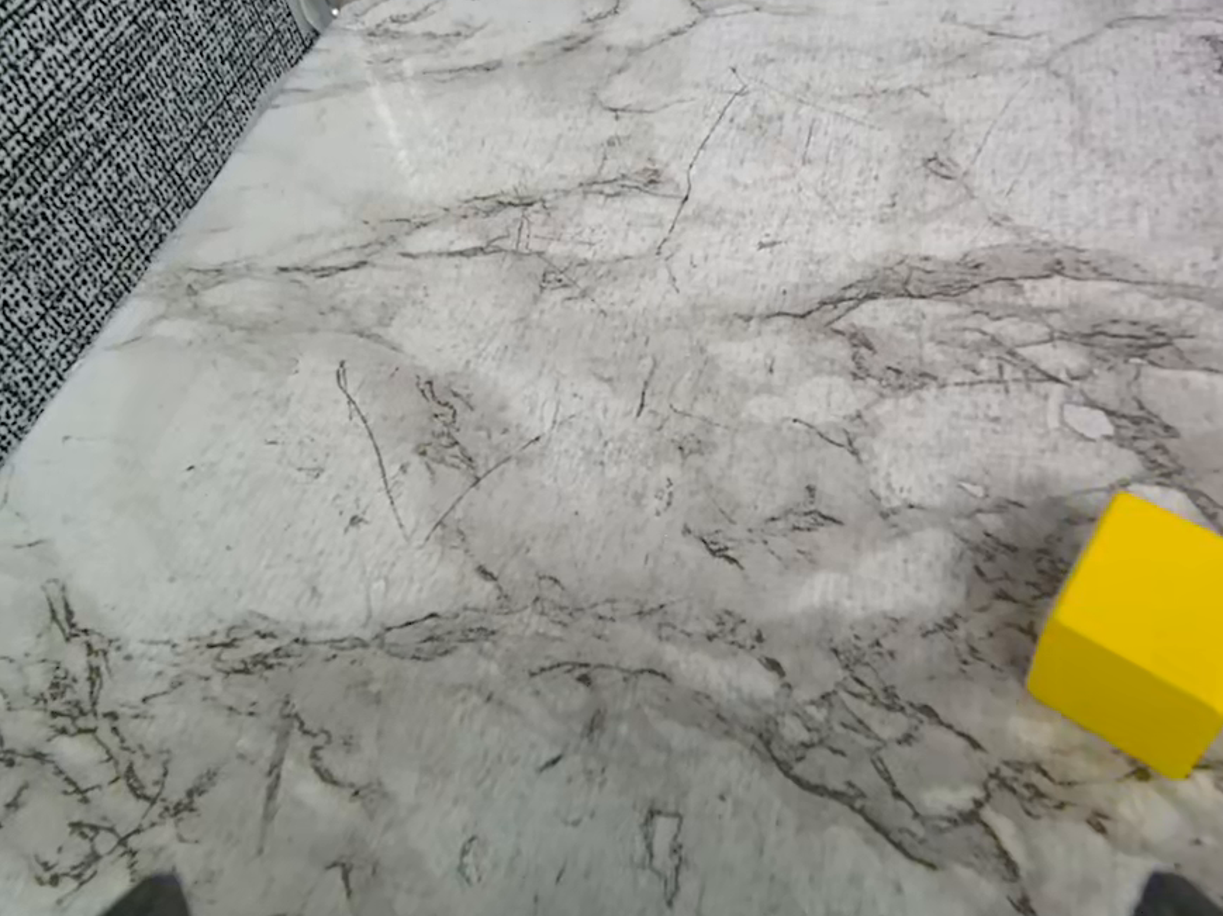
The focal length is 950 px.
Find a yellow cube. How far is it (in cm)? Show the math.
Location: (1150, 633)
Edges: (1103, 736), (1205, 531)
Size in pixels = sqrt((1205 - 1103)^2 + (736 - 531)^2) = 229 px
Physical size ≈ 3.8 cm
Depth = focal length * physical size / size in pixels = 950 * 3.8 / 229 = 15.8 cm
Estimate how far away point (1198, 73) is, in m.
0.28
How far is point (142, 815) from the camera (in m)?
0.19
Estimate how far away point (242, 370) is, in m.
0.27
